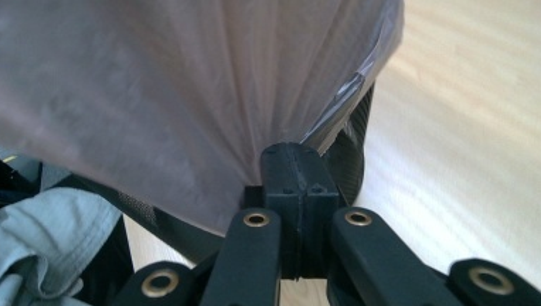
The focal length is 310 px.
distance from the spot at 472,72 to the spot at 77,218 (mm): 499
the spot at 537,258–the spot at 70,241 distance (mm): 449
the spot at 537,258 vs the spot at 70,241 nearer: spot at 537,258
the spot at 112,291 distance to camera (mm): 355
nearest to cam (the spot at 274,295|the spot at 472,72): spot at 274,295
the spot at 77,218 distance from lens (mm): 383
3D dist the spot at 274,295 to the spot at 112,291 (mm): 383
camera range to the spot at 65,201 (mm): 399
